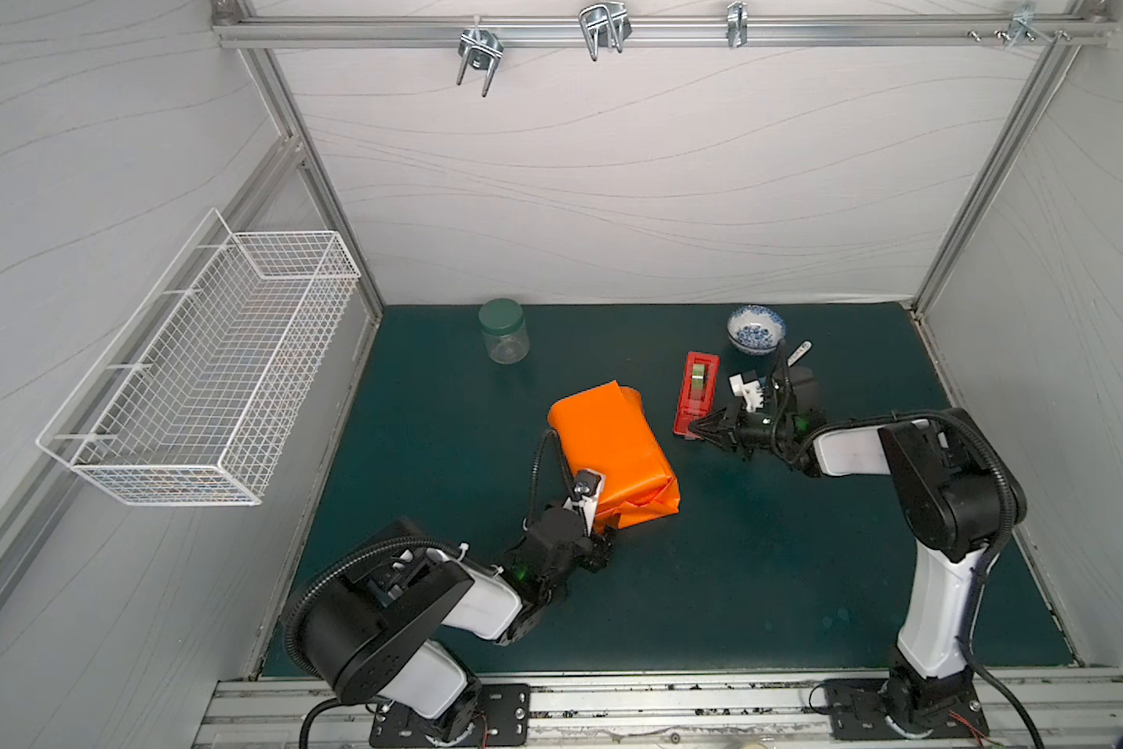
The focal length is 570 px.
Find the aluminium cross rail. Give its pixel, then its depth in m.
(227, 30), 0.787 m
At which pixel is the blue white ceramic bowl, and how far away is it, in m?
(753, 330), 1.183 m
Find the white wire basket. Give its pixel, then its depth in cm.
(211, 392), 70.4 cm
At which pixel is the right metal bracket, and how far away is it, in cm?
(1022, 24), 78.6 cm
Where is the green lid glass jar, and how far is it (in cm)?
(503, 321), 107.7 cm
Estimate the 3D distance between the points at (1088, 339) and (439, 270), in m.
1.138
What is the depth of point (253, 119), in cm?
89.3
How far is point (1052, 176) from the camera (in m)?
0.914
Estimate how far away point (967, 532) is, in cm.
53.8
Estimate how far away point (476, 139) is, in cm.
98.5
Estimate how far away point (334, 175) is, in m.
1.026
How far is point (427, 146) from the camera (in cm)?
99.0
